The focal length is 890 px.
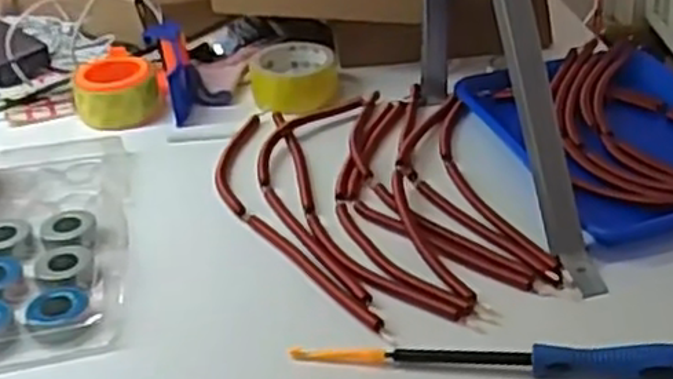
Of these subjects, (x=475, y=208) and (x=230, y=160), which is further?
(x=230, y=160)

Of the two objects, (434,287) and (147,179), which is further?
(147,179)

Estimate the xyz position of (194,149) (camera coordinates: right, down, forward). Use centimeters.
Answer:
(-14.0, -4.1, 92.1)

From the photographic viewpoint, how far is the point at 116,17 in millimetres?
1112

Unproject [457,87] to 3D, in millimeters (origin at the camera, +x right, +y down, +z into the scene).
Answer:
(132, -111, 959)

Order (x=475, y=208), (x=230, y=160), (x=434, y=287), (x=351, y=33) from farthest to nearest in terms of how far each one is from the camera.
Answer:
1. (x=351, y=33)
2. (x=230, y=160)
3. (x=475, y=208)
4. (x=434, y=287)

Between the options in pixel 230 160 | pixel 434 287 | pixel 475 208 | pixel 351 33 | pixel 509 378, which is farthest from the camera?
pixel 351 33

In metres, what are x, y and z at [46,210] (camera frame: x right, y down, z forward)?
(-0.253, 0.017, 0.832)

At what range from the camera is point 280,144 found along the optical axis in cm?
91.8

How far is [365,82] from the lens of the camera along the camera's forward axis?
1.048 metres

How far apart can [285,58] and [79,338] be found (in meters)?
0.440

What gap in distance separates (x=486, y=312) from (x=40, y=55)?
0.653 meters

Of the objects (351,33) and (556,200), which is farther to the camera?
(351,33)

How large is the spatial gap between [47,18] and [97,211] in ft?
1.413

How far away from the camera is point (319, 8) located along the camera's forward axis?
1039mm

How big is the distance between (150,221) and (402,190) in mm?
223

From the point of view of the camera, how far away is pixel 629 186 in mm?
795

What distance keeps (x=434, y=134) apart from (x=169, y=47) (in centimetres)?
34.7

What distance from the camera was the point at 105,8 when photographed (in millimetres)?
1112

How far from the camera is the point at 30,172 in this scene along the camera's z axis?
0.896 metres

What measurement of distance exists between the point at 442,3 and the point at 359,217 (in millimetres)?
263

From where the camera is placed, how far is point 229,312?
2.358 ft

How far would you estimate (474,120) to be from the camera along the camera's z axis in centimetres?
92.1
